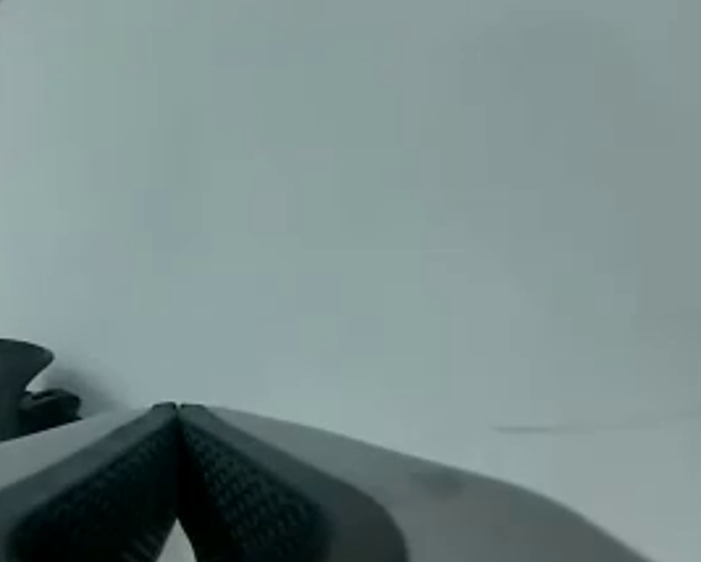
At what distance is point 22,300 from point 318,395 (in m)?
0.706

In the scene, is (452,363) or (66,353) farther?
(66,353)

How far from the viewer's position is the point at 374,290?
490mm

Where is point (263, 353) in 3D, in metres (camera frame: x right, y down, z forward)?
(-0.111, 0.098, 0.531)

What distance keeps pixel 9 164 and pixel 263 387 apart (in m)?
0.827

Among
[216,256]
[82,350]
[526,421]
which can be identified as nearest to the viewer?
[526,421]

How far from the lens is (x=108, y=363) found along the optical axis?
0.612 meters

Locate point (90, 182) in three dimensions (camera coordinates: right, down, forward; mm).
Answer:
(-465, -179, 604)

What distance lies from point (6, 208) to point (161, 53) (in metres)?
0.583

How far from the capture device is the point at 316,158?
496 mm

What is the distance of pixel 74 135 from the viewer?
0.612 metres

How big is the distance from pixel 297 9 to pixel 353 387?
502 millimetres

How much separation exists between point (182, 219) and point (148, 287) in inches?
5.17

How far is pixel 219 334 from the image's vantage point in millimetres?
548

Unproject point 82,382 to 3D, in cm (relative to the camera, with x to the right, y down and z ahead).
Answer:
(-48.6, 21.4, 63.5)

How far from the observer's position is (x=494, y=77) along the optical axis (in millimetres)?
436

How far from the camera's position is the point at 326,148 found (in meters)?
0.492

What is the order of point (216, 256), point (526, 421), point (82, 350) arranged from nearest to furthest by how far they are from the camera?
point (526, 421)
point (216, 256)
point (82, 350)

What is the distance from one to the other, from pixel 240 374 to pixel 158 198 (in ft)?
0.986

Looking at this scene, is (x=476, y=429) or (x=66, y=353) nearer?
(x=476, y=429)

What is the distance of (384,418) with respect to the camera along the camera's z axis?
0.493 metres

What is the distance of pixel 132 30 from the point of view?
55.6cm

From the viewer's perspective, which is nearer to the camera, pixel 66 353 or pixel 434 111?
pixel 434 111
